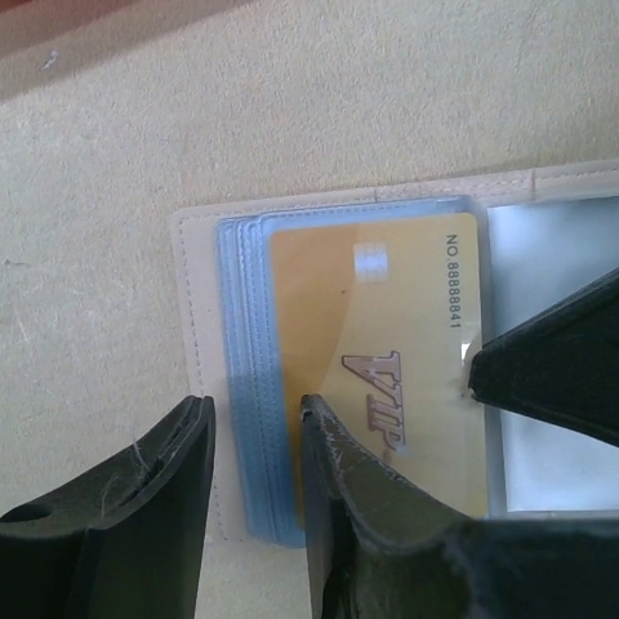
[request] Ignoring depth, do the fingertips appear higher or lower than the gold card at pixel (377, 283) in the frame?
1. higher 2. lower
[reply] 2
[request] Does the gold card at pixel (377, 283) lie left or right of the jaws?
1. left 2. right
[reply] 2
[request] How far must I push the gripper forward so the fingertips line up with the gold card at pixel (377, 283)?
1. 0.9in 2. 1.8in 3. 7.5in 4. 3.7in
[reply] 1
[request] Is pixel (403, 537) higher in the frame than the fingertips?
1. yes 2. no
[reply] 2
